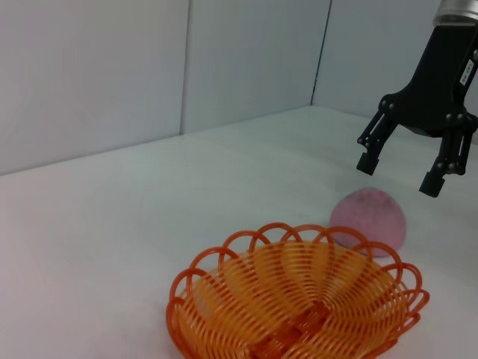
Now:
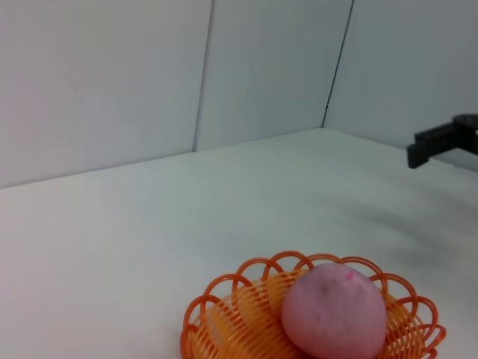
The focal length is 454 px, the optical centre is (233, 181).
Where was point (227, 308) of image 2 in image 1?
[214, 280]
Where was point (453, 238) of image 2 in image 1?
[440, 208]
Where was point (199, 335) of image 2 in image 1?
[185, 307]
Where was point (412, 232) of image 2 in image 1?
[400, 204]
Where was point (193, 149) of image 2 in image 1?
[181, 132]
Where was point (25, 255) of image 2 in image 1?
[12, 238]
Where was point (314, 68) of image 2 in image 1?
[301, 44]
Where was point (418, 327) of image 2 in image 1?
[403, 292]
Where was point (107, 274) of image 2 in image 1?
[95, 253]
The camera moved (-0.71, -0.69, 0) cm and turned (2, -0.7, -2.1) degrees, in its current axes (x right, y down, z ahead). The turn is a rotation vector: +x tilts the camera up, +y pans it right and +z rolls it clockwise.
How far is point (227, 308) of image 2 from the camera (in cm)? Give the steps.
In image 1: (214, 280)
Lens distortion: small
With the camera's turn undone = (214, 280) rotated by (-2, 0.7, 2.1) degrees = (215, 296)
Shift in x = 215 − 227 = -12 px
Pixels from centre = 215 − 233 = -18 px
Depth = (focal length × move right − pixels from centre × move ahead) ÷ shift = (454 × (-0.71) − (-18) × 0) ÷ (-12) = (-322.34 − 0) ÷ (-12) = -322.34 ÷ (-12) = 26.9 cm
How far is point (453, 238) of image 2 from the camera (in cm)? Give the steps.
In image 1: (440, 208)
Lens distortion: small
With the camera's turn undone = (440, 208) rotated by (-2, 0.7, 2.1) degrees = (446, 232)
Shift in x = 446 − 453 = -7 px, too small to triangulate
Depth ≈ 49.4 cm
